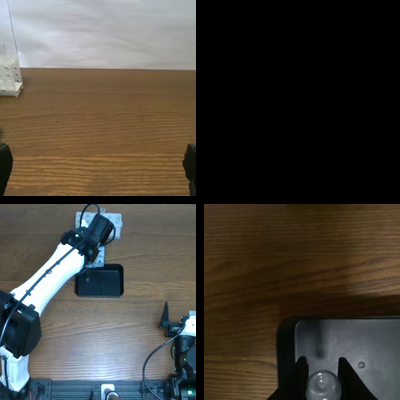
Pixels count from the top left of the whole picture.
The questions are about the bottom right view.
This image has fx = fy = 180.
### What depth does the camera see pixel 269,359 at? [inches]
Somewhere near 9 in.

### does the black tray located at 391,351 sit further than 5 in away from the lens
Yes

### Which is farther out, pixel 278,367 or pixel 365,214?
It's pixel 365,214.

